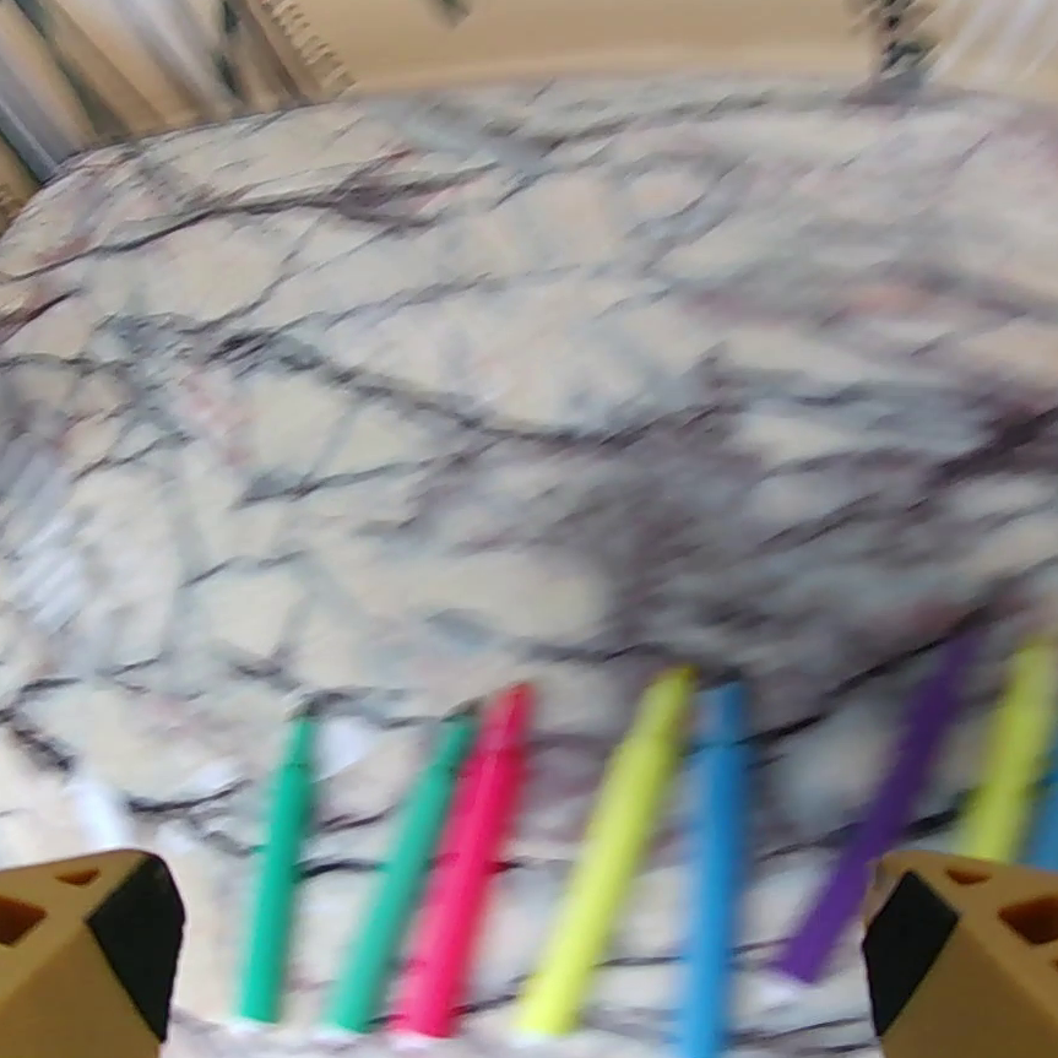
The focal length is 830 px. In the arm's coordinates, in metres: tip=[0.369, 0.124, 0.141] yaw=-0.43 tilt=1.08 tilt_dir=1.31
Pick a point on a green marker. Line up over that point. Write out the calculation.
Green marker: at (356, 997)
Where the gripper would land: (685, 881)
Gap right in the image ≈ -0.104 m
Gap up in the image ≈ -0.039 m
Image right, in the arm's axes = (cos(yaw), sin(yaw)) = (cos(-0.43), sin(-0.43)) = (0.909, -0.417)
Image up, in the arm's axes = (-sin(yaw), cos(yaw)) = (0.417, 0.909)
Move = gap right × image right + gap up × image up = -0.104 × (0.909, -0.417) + (-0.039) × (0.417, 0.909) = (-0.111, 0.008) m
New position = tip + move = (0.369, 0.124) + (-0.111, 0.008) = (0.258, 0.132) m
Length of the move = √((-0.111)² + 0.008²) = 0.111 m
Lined up to begin with (within 0.02 m)? 0.111 ≥ 0.02, so no
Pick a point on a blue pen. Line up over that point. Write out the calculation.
Blue pen: at (721, 753)
Where the gripper would land: (685, 881)
Gap right in the image ≈ 0.012 m
Gap up in the image ≈ 0.036 m
Image right, in the arm's axes = (cos(yaw), sin(yaw)) = (cos(-0.43), sin(-0.43)) = (0.909, -0.417)
Image up, in the arm's axes = (-sin(yaw), cos(yaw)) = (0.417, 0.909)
Move = gap right × image right + gap up × image up = 0.012 × (0.909, -0.417) + 0.036 × (0.417, 0.909) = (0.026, 0.028) m
New position = tip + move = (0.369, 0.124) + (0.026, 0.028) = (0.395, 0.152) m
Length of the move = √(0.026² + 0.028²) = 0.038 m
Lined up to begin with (within 0.02 m)? 0.038 ≥ 0.02, so no
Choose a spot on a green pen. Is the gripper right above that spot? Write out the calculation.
Green pen: at (291, 788)
Where the gripper would land: (685, 881)
Gap right in the image ≈ -0.134 m
Gap up in the image ≈ 0.034 m
Image right, in the arm's axes = (cos(yaw), sin(yaw)) = (cos(-0.43), sin(-0.43)) = (0.909, -0.417)
Image up, in the arm's axes = (-sin(yaw), cos(yaw)) = (0.417, 0.909)
Move = gap right × image right + gap up × image up = -0.134 × (0.909, -0.417) + 0.034 × (0.417, 0.909) = (-0.108, 0.087) m
New position = tip + move = (0.369, 0.124) + (-0.108, 0.087) = (0.261, 0.211) m
Length of the move = √((-0.108)² + 0.087²) = 0.139 m
Lined up (within 0.02 m)? 0.139 ≥ 0.02, so no
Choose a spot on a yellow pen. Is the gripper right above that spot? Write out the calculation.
Yellow pen: at (639, 771)
Where the gripper would land: (685, 881)
Gap right in the image ≈ -0.011 m
Gap up in the image ≈ 0.033 m
Image right, in the arm's axes = (cos(yaw), sin(yaw)) = (cos(-0.43), sin(-0.43)) = (0.909, -0.417)
Image up, in the arm's axes = (-sin(yaw), cos(yaw)) = (0.417, 0.909)
Move = gap right × image right + gap up × image up = -0.011 × (0.909, -0.417) + 0.033 × (0.417, 0.909) = (0.004, 0.035) m
New position = tip + move = (0.369, 0.124) + (0.004, 0.035) = (0.373, 0.159) m
Length of the move = √(0.004² + 0.035²) = 0.035 m
Lined up (within 0.02 m)? 0.035 ≥ 0.02, so no
